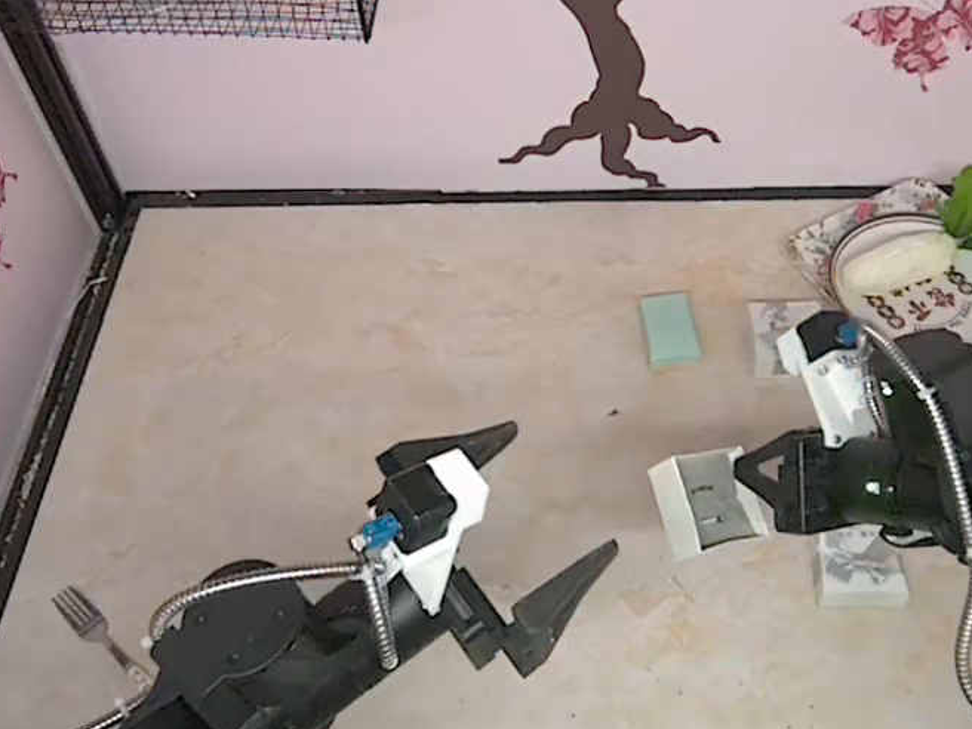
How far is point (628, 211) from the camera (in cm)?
123.2
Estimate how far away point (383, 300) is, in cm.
113.8
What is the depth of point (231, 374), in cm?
108.7
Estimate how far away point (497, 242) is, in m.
1.203
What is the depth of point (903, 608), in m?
0.909
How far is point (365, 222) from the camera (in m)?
1.223
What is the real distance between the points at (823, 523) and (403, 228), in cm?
65.5
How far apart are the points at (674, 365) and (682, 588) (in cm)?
22.5
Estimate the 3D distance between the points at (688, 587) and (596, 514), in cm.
10.7
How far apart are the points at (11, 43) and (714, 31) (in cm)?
70.4
